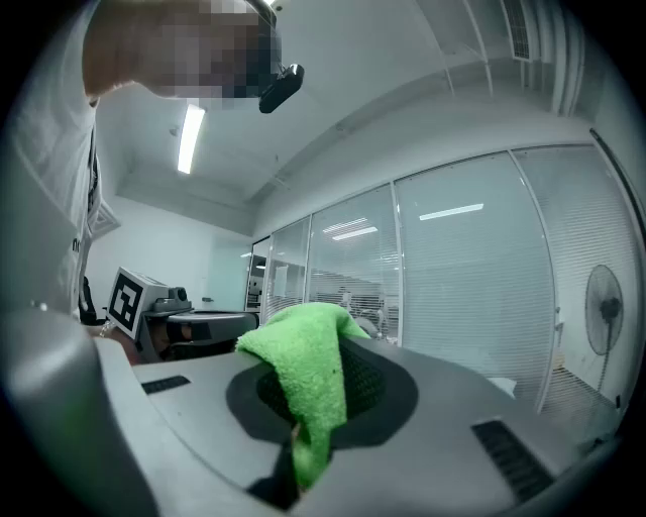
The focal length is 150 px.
- which one is more distant the spot at <409, 165> or the spot at <325, 179>
Tell me briefly.
- It would be the spot at <325, 179>.
- Estimate the camera's range to the spot at <217, 202>. In m, please. Tell me briefly.
- 2.77 m.
- What's farther from the viewpoint: the spot at <443, 283> or the spot at <270, 238>? Tell me briefly.
- That would be the spot at <270, 238>.
- Is the spot at <200, 253> further back in the scene than the spot at <362, 234>?
- yes
- I want to know how far the spot at <270, 238> is from the spot at <362, 234>. In m, please. Tell me briefly.
- The distance is about 1.88 m.
- If you measured straight from the spot at <217, 202> to the spot at <443, 283> with a ruler, what would you get, in m? Tell me briefly.
- ~3.89 m
- How far apart are the spot at <325, 179> and the spot at <200, 253> in real space, point to point, in m? Tell me briefly.
- Best guess: 2.67 m.
